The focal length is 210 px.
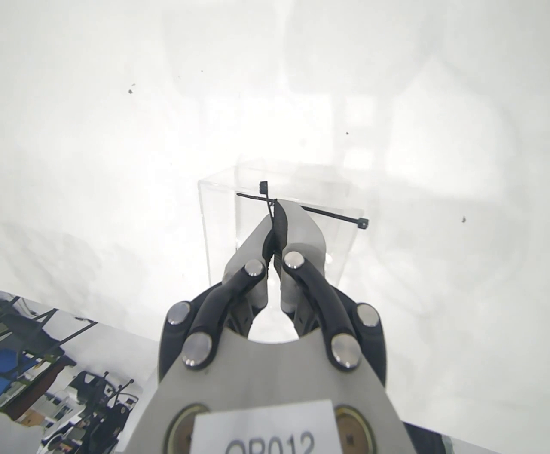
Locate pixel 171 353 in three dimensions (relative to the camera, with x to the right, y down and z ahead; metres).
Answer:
(-0.033, 0.042, 0.059)

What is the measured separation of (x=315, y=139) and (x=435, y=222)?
9.8 cm

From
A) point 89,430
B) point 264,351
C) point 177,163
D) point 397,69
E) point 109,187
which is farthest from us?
point 89,430

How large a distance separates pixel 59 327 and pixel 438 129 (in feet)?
13.845

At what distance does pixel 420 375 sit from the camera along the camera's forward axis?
0.201 metres

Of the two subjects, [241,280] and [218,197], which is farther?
[218,197]

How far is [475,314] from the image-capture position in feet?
0.504

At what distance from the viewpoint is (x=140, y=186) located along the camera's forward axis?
179 mm

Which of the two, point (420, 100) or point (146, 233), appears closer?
point (420, 100)

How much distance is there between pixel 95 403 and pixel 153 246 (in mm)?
5005

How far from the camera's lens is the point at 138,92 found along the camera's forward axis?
5.41 inches

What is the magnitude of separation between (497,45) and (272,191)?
133mm

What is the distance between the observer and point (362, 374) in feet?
0.185

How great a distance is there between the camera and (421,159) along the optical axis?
0.115m

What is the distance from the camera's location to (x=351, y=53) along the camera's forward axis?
0.327ft

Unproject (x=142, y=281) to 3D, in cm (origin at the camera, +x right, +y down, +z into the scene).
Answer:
(-18.0, 8.7, 25.3)

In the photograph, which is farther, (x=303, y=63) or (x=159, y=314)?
(x=159, y=314)

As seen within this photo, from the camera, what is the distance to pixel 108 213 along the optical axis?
20.9 centimetres

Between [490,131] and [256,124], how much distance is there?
0.425ft

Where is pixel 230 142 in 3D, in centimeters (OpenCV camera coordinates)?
(-3.3, -5.3, 13.8)

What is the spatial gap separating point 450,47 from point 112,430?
507.1 cm

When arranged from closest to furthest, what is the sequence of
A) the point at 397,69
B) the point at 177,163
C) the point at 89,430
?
the point at 397,69 < the point at 177,163 < the point at 89,430

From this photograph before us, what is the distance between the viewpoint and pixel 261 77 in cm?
11.4
